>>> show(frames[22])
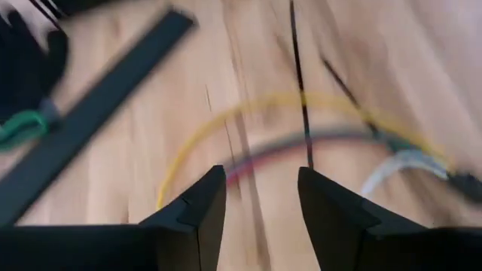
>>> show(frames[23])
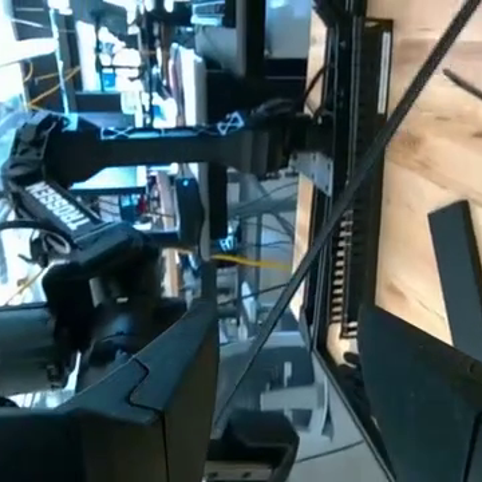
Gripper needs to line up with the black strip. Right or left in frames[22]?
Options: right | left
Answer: left
